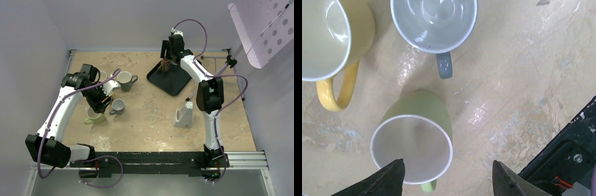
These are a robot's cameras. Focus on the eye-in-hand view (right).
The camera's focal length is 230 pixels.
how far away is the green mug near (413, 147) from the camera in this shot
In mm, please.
From the lens, the green mug near (413, 147) is about 273 mm away.
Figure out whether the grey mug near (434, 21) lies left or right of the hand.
With respect to the fingers, the grey mug near (434, 21) is located on the left.
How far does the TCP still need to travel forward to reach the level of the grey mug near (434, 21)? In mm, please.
In the gripper's forward direction, the gap from the tips to the grey mug near (434, 21) measures 185 mm.
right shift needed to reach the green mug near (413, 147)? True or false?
False.
